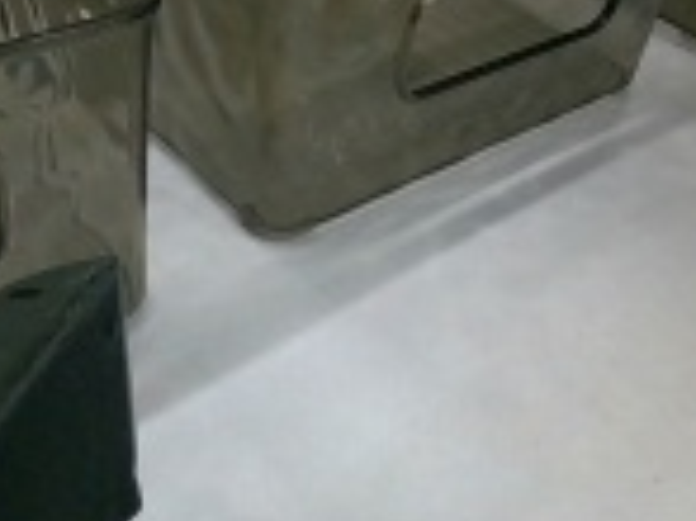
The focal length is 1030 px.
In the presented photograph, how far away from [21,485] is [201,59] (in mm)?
174

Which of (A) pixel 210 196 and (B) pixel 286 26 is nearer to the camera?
(B) pixel 286 26

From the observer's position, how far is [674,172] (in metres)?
0.296

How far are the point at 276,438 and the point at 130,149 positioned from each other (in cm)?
6.4

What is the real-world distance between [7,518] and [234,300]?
160 millimetres

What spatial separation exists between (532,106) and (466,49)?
4.7 centimetres

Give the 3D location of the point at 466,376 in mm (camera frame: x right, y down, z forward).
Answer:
(27, 26, 227)

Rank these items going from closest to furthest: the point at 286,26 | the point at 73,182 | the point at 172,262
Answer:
1. the point at 73,182
2. the point at 286,26
3. the point at 172,262

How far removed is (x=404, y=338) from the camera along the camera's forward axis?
0.233 meters

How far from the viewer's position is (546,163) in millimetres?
291

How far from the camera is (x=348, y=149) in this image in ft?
0.800

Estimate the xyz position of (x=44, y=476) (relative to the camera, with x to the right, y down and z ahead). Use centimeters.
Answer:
(-2.4, 1.7, 8.2)

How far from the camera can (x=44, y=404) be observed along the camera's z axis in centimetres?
8.1

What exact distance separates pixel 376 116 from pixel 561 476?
9.3cm

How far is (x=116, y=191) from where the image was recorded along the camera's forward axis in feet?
0.653

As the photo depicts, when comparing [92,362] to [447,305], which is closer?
[92,362]

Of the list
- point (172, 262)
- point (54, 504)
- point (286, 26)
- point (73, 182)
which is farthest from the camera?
point (172, 262)

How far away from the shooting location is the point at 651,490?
21.1 cm

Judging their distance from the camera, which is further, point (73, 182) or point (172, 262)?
point (172, 262)

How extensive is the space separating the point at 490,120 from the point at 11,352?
213 millimetres

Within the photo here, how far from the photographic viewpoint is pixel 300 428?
21.1 cm

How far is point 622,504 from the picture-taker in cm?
20.7

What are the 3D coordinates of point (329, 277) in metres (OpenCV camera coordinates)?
(-0.004, 0.004, 0.245)
